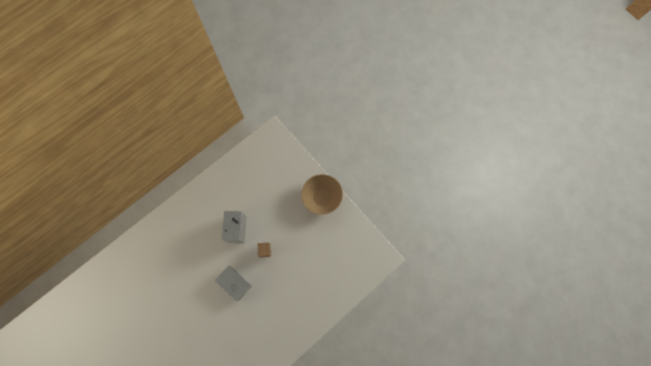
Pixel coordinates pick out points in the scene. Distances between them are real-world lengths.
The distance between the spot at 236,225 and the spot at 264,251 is 10 centimetres.
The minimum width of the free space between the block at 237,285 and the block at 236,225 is 6 centimetres.
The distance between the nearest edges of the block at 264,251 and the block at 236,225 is 4 centimetres.
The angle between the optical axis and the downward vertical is 14 degrees.
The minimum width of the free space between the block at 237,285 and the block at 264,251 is 7 centimetres.
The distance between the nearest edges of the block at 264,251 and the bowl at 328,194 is 13 centimetres.
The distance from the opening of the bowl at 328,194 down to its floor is 4 centimetres.
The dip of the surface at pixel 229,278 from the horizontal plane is 1 degree.
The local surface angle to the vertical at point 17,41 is 0 degrees.
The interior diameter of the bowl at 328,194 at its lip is 10 centimetres.
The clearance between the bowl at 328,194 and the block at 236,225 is 15 centimetres.
